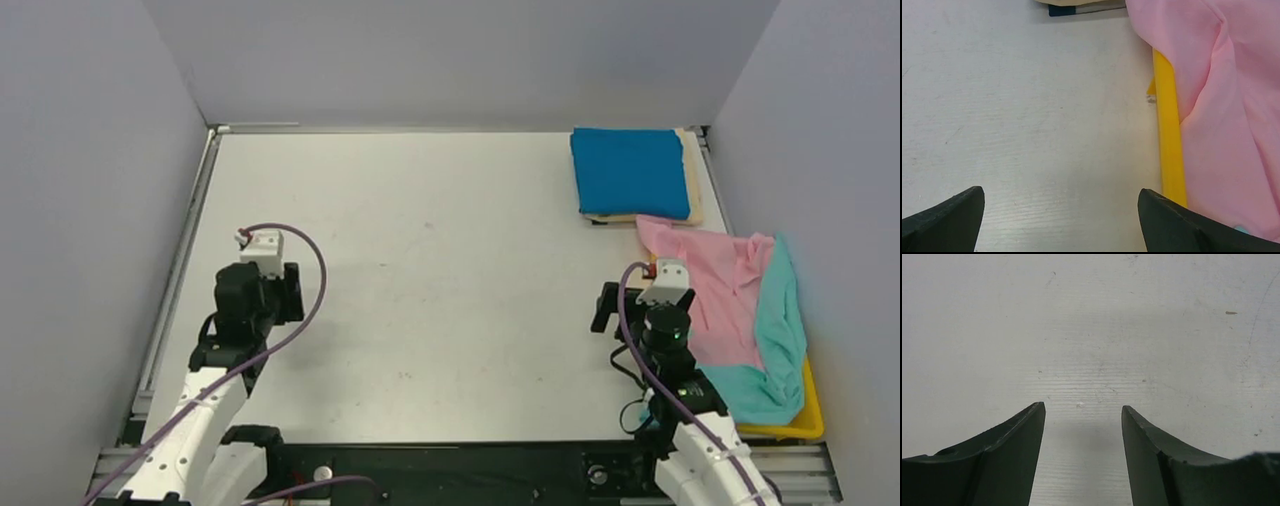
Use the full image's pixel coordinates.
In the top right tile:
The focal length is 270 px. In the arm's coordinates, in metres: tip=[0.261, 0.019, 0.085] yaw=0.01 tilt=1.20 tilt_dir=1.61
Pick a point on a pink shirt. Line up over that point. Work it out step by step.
Pink shirt: at (1232, 99)
Where the gripper would land: (1067, 215)
Error right in the picture ≈ 0.138 m
Error up in the picture ≈ 0.089 m
Picture right, in the arm's axes = (cos(yaw), sin(yaw)) = (cos(0.01), sin(0.01)) = (1.000, 0.010)
Picture up, in the arm's axes = (-sin(yaw), cos(yaw)) = (-0.010, 1.000)
Move = error right · picture right + error up · picture up = 0.138 · (1.000, 0.010) + 0.089 · (-0.010, 1.000) = (0.137, 0.090) m
Target = tip + move = (0.261, 0.019) + (0.137, 0.090) = (0.398, 0.109) m
Length of the move = √(0.137² + 0.090²) = 0.164 m
Already lined up (within 0.02 m)? 0.164 ≥ 0.02, so no
